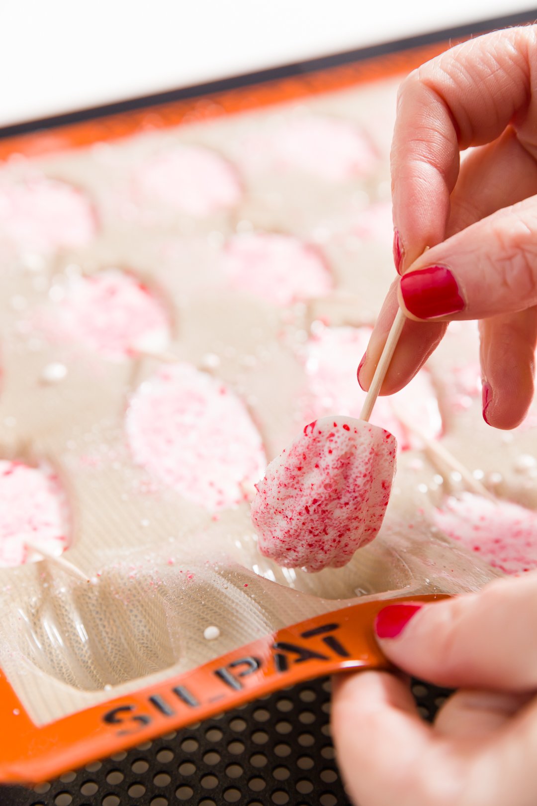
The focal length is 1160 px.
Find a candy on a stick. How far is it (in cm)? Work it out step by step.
Location: (329, 486)
Endpoints: (286, 563), (404, 317)
Span in pixels = sqrt((404 - 286)^2 + (563 - 317)^2) = 273 px
Actual span: about 5.8 cm
Depth = focal length * actual span / span in pixels = 1160 * 5.8 / 273 = 24.6 cm
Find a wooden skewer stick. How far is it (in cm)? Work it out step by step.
Location: (384, 362)
Endpoints: (363, 419), (426, 247)
Span in pixels = sqrt((426 - 363)^2 + (419 - 247)^2) = 183 px
Actual span: about 3.9 cm
Depth = focal length * actual span / span in pixels = 1160 * 3.9 / 183 = 24.7 cm
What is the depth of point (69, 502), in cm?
28.9
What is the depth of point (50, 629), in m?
0.260
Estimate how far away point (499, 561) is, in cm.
27.4
